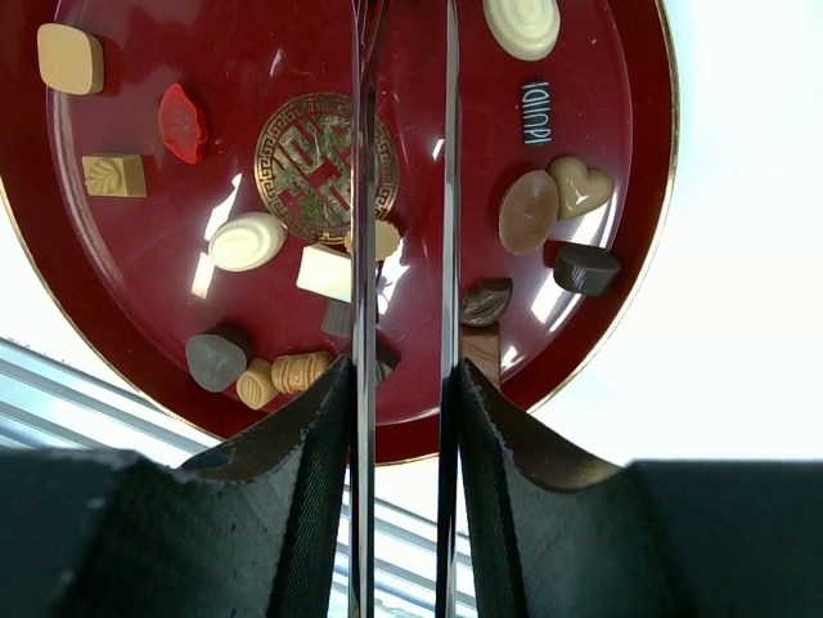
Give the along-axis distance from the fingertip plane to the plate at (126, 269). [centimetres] 10cm
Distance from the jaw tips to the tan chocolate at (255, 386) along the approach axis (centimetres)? 6cm
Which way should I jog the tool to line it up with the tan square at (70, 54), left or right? left
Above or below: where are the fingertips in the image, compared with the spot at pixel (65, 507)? above
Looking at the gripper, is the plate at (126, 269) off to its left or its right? left
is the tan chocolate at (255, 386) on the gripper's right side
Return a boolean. false
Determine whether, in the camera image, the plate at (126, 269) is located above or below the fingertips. above
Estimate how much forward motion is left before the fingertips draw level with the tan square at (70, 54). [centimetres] 15cm
